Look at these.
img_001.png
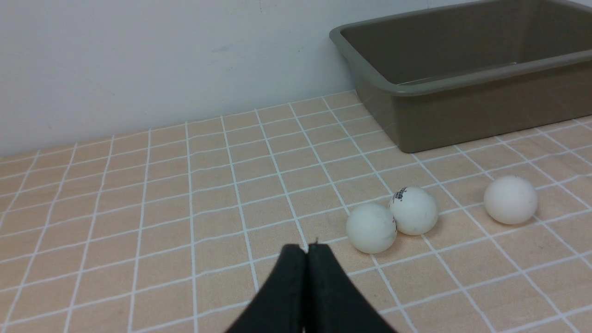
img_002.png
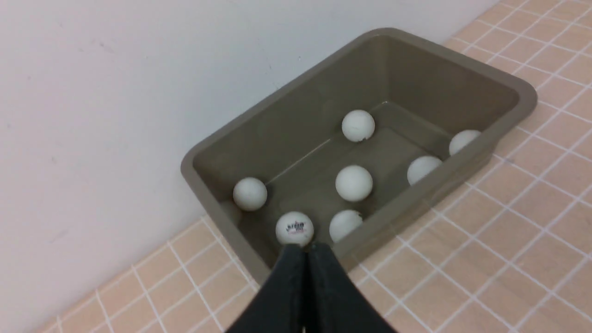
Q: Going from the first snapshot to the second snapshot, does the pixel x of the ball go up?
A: No
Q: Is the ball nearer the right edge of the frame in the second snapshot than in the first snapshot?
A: No
